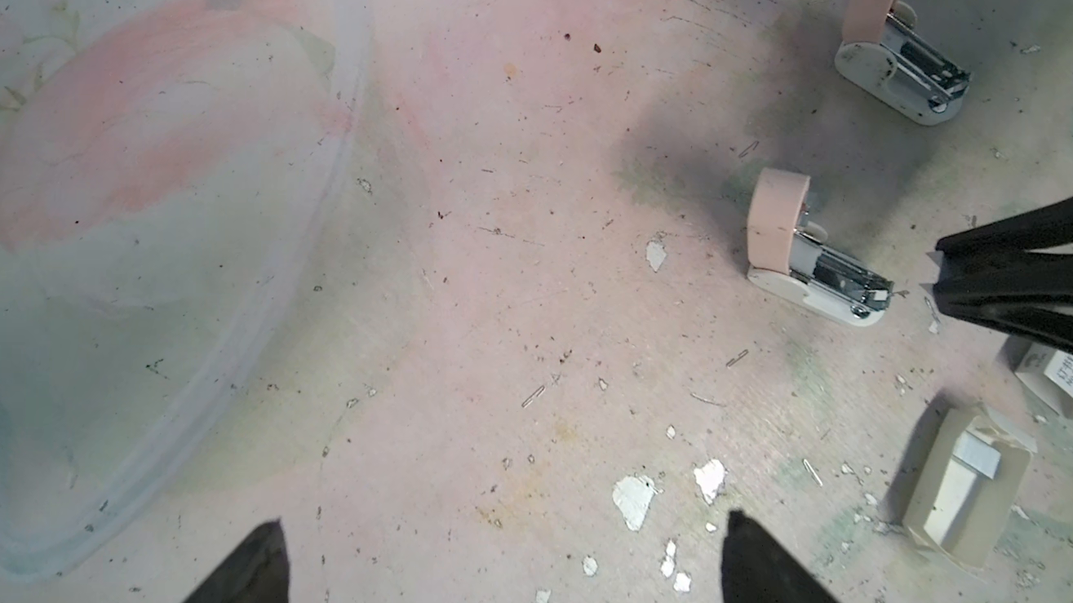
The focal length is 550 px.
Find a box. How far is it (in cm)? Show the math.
Pixel: (982, 452)
Edges: (938, 553), (999, 414)
Span in the image = √((999 − 938)² + (553 − 414)²) = 152 px
Actual span ≈ 6.2 cm
Distance from the camera = focal length × actual span ÷ span in the image = 550 × 6.2 ÷ 152 = 22.4 cm
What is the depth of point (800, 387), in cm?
25.2
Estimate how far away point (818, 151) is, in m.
0.270
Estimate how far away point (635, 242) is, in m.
0.255
